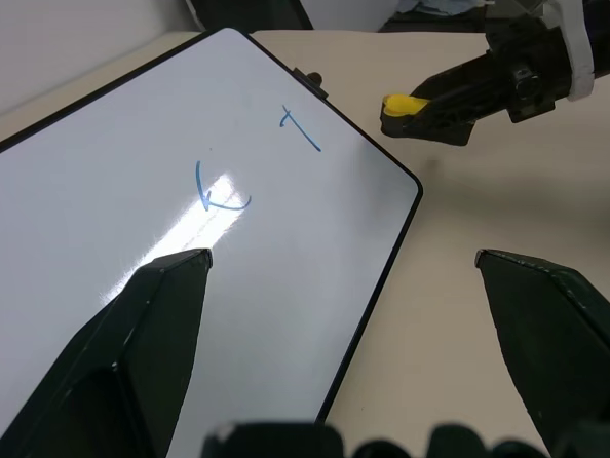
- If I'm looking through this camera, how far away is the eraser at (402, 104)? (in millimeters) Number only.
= 294
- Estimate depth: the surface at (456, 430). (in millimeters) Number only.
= 54
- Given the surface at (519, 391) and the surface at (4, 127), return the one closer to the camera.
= surface at (519, 391)
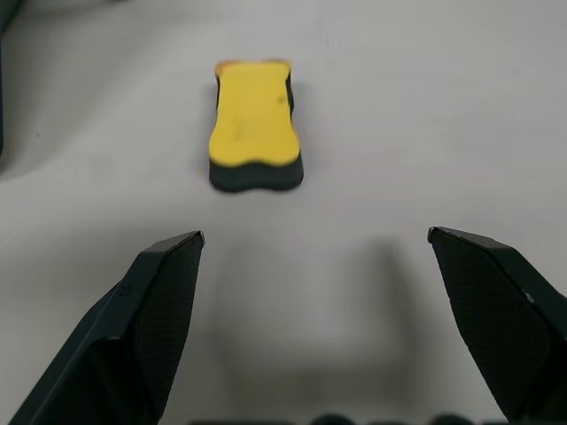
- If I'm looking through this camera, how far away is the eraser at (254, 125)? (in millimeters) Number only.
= 146
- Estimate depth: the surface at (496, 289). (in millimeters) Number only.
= 72
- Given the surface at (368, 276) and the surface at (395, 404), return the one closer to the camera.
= surface at (395, 404)
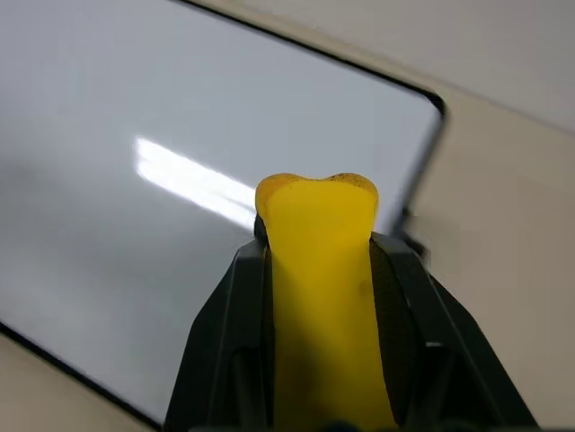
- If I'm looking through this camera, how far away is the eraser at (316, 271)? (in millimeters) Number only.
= 91
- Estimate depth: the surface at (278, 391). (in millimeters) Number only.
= 82
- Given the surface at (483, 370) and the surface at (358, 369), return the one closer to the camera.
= surface at (483, 370)
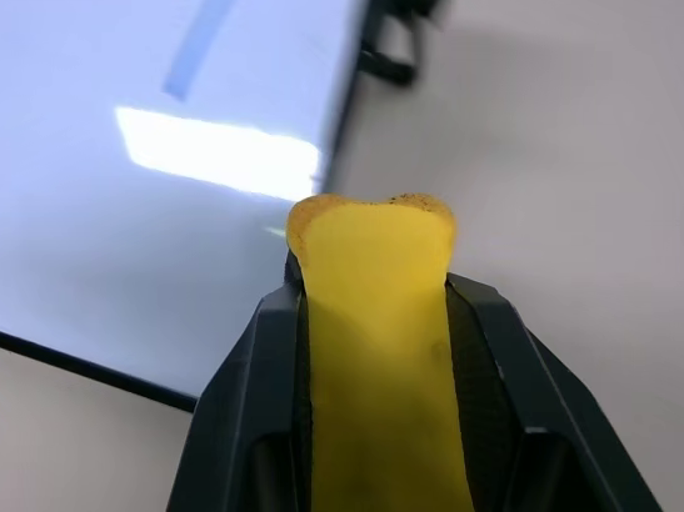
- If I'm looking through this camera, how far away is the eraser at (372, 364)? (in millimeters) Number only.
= 85
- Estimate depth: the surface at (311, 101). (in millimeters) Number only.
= 139
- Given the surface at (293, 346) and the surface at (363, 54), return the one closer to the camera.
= surface at (293, 346)
